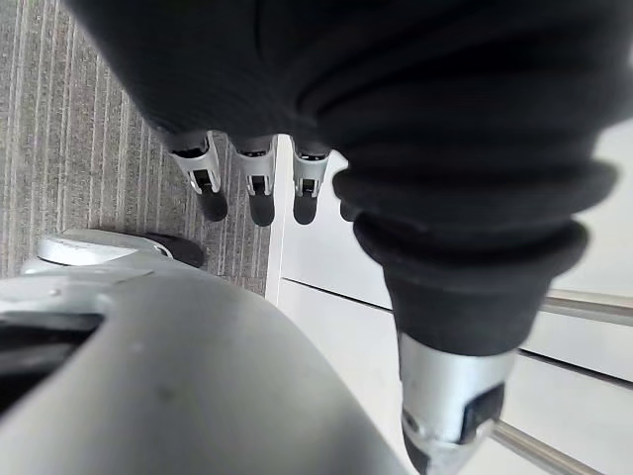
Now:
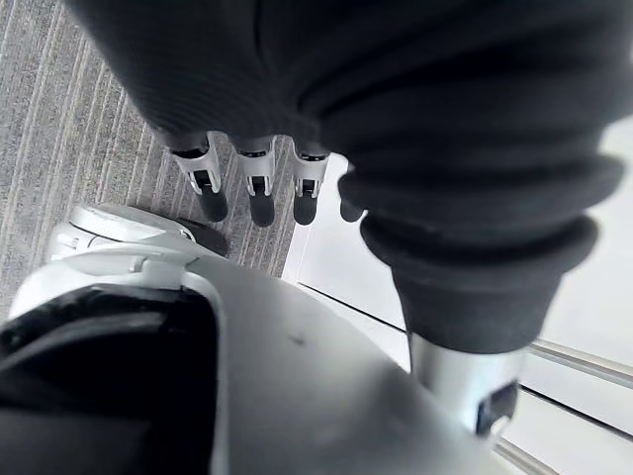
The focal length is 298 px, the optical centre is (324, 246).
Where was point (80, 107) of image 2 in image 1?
[23, 137]
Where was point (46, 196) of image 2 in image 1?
[7, 234]
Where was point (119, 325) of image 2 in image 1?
on the gripper
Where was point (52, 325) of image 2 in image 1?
out of view
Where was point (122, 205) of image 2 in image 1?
[85, 229]
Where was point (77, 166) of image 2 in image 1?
[32, 198]
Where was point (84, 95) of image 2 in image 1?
[25, 124]
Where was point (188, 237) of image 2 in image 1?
[162, 252]
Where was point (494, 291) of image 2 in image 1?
on the gripper
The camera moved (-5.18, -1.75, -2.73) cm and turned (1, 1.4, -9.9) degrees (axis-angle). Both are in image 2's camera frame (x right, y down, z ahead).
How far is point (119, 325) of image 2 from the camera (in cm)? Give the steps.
Match in image 1: it moves with the camera, so can't triangulate
Estimated depth: about 7.9 cm
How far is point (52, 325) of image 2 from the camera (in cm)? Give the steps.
Match in image 1: out of view, so can't triangulate
Estimated depth: about 7.6 cm
